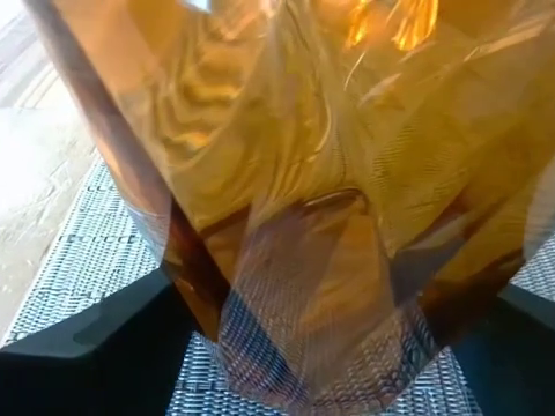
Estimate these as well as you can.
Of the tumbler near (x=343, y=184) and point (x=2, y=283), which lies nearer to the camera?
The tumbler near (x=343, y=184).
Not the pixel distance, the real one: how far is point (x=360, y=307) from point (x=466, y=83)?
About 4.0 centimeters.
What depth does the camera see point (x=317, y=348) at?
About 7.1 centimeters.
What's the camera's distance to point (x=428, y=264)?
About 6.3 centimeters.
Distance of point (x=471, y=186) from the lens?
About 6.1 centimeters.
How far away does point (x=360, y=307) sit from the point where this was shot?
About 6.6 centimeters.
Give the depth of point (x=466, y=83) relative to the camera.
About 5.5 centimeters.
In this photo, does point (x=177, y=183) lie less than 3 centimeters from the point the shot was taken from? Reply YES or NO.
NO.
